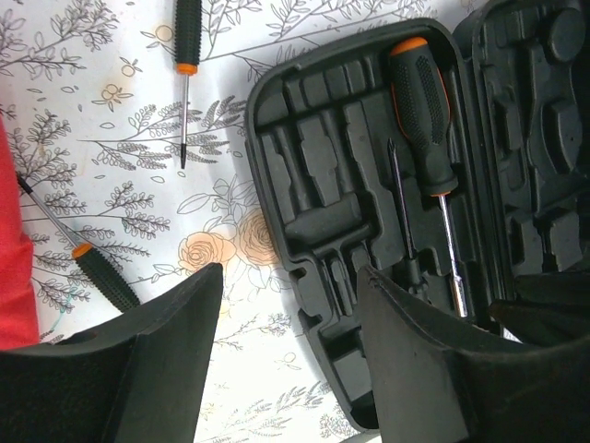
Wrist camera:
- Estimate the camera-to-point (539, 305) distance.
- 228 mm
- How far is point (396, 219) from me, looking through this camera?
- 232 mm
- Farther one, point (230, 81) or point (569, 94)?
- point (569, 94)
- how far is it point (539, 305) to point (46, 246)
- 294 mm
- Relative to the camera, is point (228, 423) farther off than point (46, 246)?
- yep
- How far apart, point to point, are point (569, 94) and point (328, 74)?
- 204 mm
